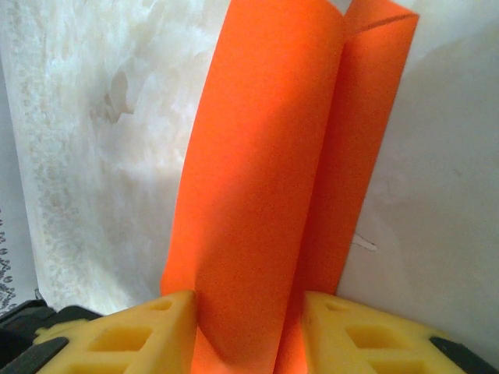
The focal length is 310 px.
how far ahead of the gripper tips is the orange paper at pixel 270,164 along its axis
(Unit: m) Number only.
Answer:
0.009
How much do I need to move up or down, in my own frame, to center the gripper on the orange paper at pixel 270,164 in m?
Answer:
up: 0.043
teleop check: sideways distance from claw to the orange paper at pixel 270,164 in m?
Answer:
right: 0.005
